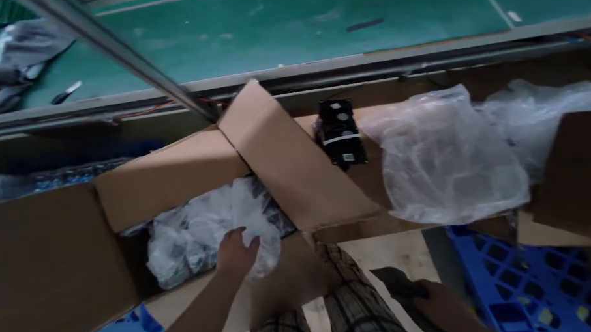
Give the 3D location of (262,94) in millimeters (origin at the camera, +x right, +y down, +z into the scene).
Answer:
(-81, -232, 475)

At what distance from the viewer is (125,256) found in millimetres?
612

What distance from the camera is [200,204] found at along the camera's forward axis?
62.2 cm

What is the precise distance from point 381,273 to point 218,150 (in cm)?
56.3

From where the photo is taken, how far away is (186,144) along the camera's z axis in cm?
60.5

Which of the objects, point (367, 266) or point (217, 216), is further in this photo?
point (367, 266)

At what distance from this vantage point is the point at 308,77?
565 millimetres

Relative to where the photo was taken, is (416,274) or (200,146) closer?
(200,146)

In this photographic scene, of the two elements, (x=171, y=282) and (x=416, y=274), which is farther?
(x=416, y=274)

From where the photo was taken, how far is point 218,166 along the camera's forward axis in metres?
0.598

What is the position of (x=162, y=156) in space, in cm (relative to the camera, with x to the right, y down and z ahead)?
(-40.7, -3.7, 58.4)

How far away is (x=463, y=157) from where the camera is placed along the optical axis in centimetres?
62.6

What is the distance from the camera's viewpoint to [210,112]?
0.700 m

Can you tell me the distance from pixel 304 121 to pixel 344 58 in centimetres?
26.0

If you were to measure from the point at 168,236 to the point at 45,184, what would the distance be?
0.804 metres

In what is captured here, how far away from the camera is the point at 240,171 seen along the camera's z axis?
2.041 feet

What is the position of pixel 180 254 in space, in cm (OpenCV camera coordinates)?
(-32.7, 32.9, 60.3)

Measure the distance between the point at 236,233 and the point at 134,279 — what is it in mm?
440

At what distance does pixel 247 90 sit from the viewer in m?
0.492

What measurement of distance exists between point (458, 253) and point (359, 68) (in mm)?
1181

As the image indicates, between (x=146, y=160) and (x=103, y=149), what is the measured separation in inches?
38.81
